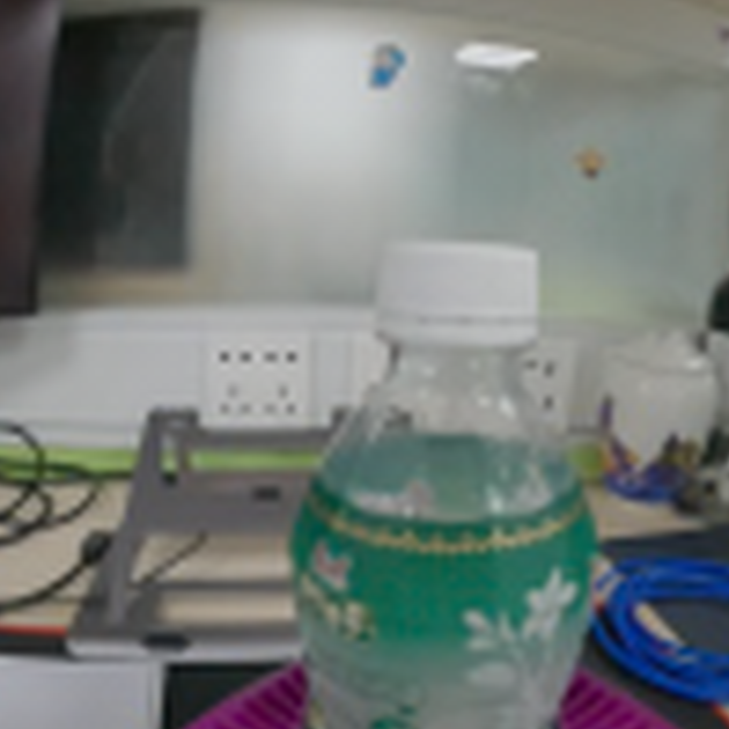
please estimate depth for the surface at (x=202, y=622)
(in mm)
338
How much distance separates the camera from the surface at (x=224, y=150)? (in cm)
50.7
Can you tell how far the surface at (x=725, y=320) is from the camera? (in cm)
51.1
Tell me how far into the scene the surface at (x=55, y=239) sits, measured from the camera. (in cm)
50.3
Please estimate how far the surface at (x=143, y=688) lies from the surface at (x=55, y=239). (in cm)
38.4
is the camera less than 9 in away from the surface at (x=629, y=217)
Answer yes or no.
no
